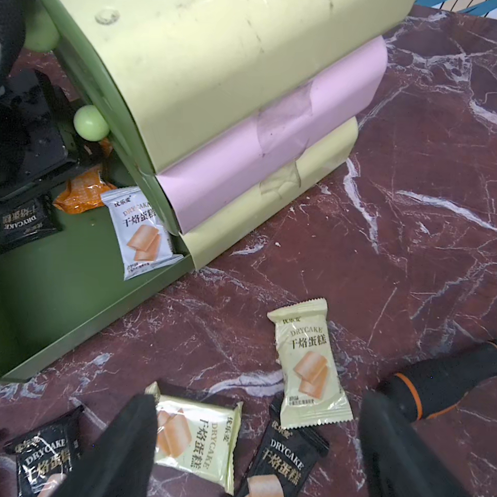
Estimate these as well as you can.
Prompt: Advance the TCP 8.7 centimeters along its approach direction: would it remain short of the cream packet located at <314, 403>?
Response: Yes.

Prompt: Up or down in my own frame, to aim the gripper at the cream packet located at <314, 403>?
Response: down

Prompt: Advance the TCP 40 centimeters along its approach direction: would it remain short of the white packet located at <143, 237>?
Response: No.

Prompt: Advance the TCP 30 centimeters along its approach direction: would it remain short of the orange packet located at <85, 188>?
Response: No.

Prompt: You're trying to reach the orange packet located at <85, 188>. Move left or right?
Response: left

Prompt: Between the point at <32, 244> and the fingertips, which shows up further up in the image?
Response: The point at <32, 244>.

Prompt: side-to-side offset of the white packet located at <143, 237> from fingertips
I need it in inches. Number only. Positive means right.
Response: -4.2

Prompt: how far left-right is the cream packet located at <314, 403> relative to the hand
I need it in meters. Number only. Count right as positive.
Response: +0.043

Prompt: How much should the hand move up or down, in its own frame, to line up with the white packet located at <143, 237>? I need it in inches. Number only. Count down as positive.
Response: +2.8

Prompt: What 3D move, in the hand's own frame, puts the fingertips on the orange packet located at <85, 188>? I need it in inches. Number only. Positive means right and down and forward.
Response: -6.6, +1.6, +9.6

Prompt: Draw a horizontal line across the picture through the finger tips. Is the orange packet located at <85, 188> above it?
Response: Yes.

